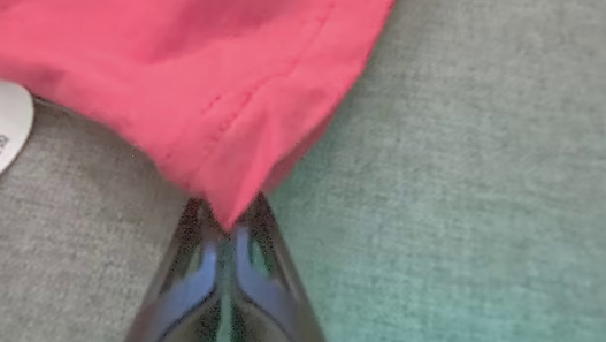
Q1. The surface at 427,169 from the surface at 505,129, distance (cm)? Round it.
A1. 2 centimetres.

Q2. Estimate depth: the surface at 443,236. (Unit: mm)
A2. 107 millimetres.

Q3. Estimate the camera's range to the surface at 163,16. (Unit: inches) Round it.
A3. 5 inches.

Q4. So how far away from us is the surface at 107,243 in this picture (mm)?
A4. 99 millimetres.

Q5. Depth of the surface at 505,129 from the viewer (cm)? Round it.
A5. 12 centimetres.

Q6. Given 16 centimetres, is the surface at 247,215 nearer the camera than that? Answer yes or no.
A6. Yes.

